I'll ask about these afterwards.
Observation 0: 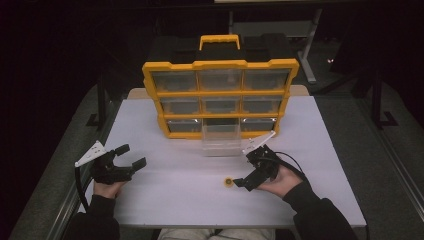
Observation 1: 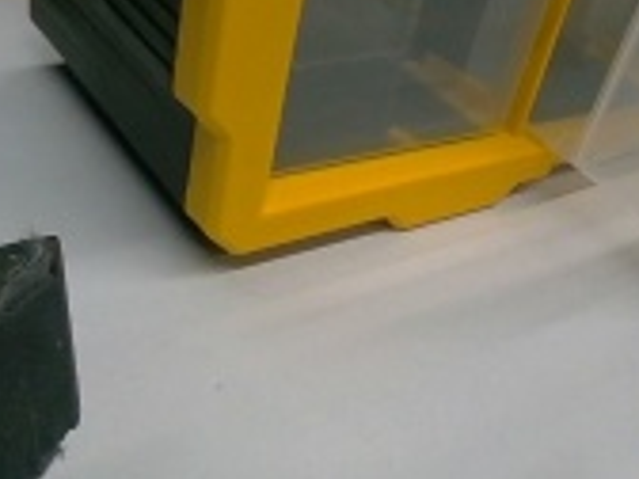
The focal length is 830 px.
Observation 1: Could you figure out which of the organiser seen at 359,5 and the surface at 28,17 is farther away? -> I'd go with the surface at 28,17.
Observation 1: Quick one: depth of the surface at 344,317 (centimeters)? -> Around 25.3 cm.
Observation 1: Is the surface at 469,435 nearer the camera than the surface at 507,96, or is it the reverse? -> The surface at 469,435.
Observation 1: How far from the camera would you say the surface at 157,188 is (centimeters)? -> The surface at 157,188 sits about 28.7 cm away.
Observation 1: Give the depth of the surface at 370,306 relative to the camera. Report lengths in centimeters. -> Maybe 26.0 cm.
